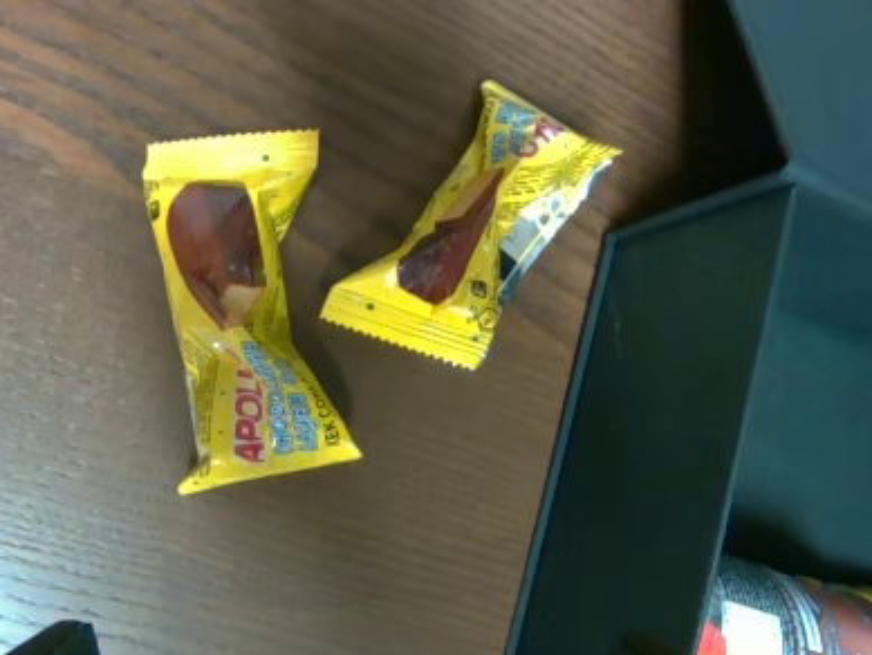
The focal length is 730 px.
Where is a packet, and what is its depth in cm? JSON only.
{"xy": [229, 180], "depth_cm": 21.5}
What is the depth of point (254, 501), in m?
0.238
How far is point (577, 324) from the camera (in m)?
0.277
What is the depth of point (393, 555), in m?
0.253
